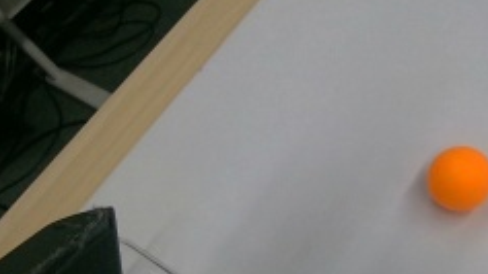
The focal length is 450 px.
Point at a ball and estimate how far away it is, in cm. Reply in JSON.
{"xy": [464, 178], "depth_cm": 26.5}
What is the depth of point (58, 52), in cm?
176.4
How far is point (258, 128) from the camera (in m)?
0.374
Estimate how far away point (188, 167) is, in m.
0.374
